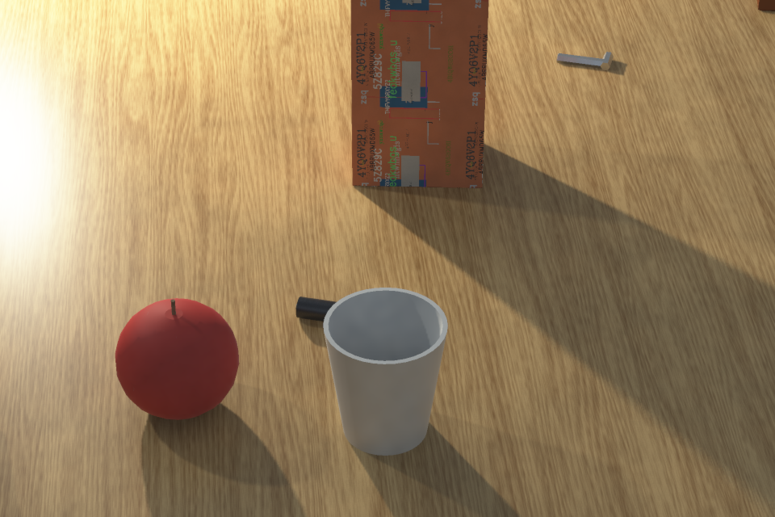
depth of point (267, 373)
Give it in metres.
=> 1.32
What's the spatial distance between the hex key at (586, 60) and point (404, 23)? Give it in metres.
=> 0.26
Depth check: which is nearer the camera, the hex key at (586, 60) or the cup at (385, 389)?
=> cup
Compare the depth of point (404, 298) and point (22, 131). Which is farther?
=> point (22, 131)
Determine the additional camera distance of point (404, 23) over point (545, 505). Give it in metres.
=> 0.19
